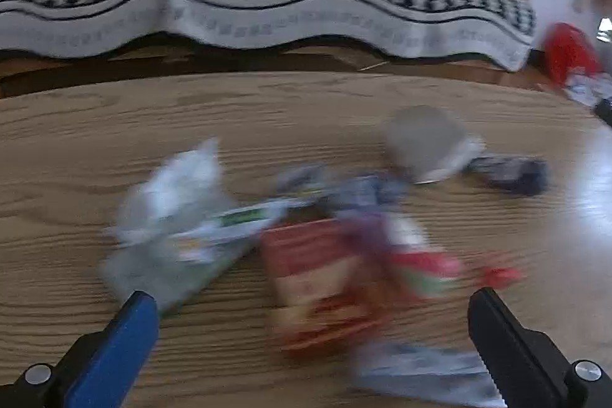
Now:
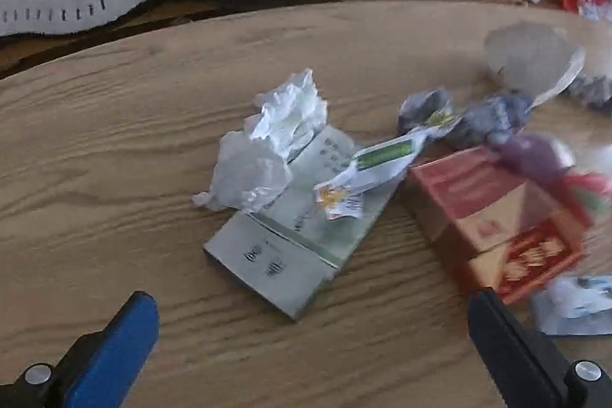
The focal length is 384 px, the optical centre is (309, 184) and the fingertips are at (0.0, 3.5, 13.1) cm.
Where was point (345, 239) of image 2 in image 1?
[196, 278]
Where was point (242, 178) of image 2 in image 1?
[134, 220]
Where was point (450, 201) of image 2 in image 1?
[284, 261]
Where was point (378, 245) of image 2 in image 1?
[226, 287]
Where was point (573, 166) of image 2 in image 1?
[414, 244]
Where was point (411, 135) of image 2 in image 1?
[270, 203]
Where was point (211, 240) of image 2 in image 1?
[102, 263]
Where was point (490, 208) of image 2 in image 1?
[314, 271]
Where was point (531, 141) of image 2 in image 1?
[376, 218]
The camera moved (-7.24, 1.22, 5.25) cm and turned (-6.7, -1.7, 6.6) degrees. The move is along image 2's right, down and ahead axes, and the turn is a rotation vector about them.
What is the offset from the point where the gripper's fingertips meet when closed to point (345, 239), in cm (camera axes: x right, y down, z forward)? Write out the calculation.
In image 1: (196, 278)
Lens distortion: small
With the camera's turn undone = (196, 278) rotated by (6.7, 1.7, -6.6) degrees = (219, 242)
Disparity in x = 219 - 345 = -126 px
Pixels from centre = 219 - 309 = -90 px
Depth = (focal length * move right - pixels from centre * move ahead) / disparity = (384 * (-7.24) - (-90) * 5.25) / (-126) = (-2780.16 - (-472.5)) / (-126) = -2307.66 / (-126) = 18.3 cm
Right of the camera = (x - centre x) * depth / focal length = (345 - 309) * 18.3 / 384 = 1.7 cm
Down from the camera = (y - centre y) * depth / focal length = (239 - 184) * 18.3 / 384 = 2.6 cm
From the fingertips = (right, down, depth) - fingertips = (1.7, 2.6, 18.3) - (0.0, 3.5, 13.1) = (1.7, -0.9, 5.2) cm
Between the fingers? no
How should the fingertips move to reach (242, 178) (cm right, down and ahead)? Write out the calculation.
In image 1: (134, 220)
Lens distortion: too large to triangulate
Depth: about 18.1 cm
Right of the camera = (x - centre x) * depth / focal length = (242 - 309) * 18.1 / 384 = -3.2 cm
Down from the camera = (y - centre y) * depth / focal length = (178 - 184) * 18.1 / 384 = -0.3 cm
From the fingertips = (right, down, depth) - fingertips = (-3.2, -0.3, 18.1) - (0.0, 3.5, 13.1) = (-3.2, -3.8, 5.0) cm
Between the fingers? no
